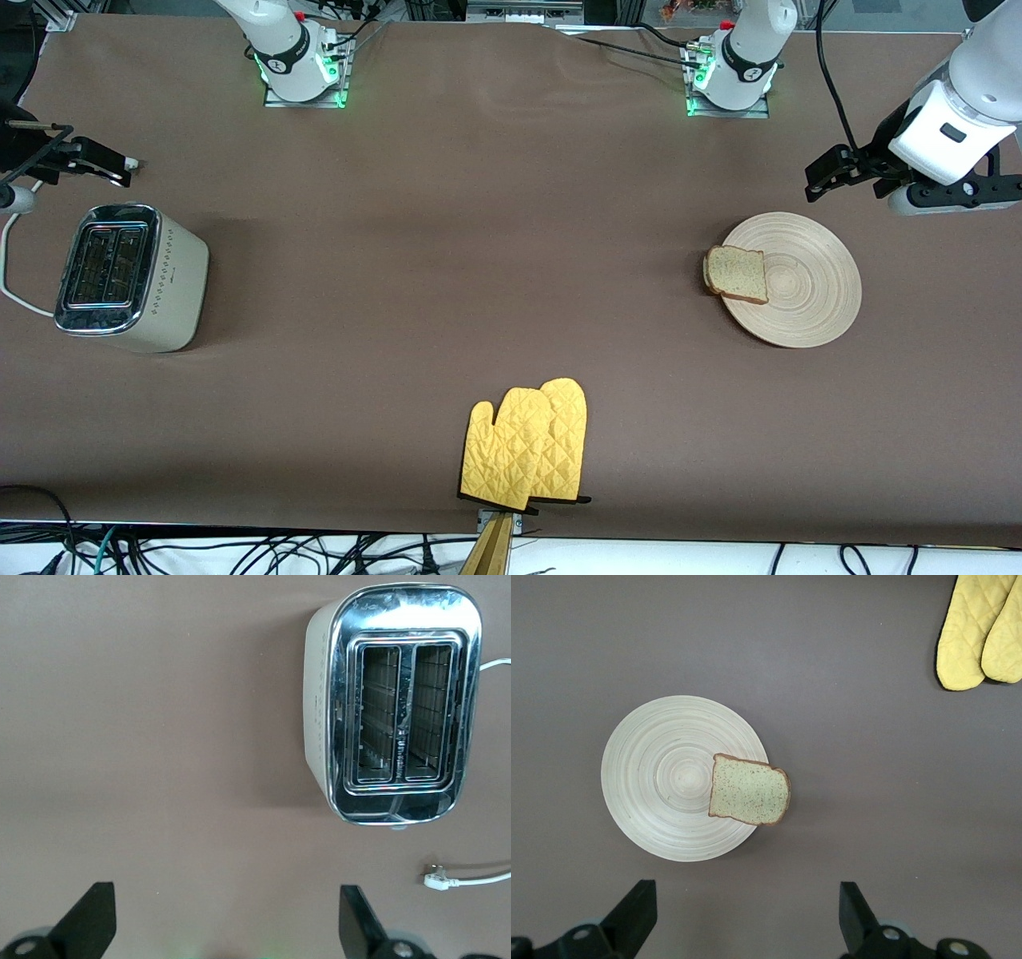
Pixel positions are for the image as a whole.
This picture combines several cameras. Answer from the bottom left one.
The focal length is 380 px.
(1) Where is the cream toaster at (x=396, y=713) left-right relative to the gripper fingers, and how far?
Solution: 0.162 m to the right
(2) Teleop check: in the wrist view, should I jog up or down to line up with the cream toaster at (x=396, y=713), and how far?
Solution: 0.074 m up
(3) Approach-axis distance from fingertips to the cream toaster at (x=396, y=713), please.
Solution: 0.249 m
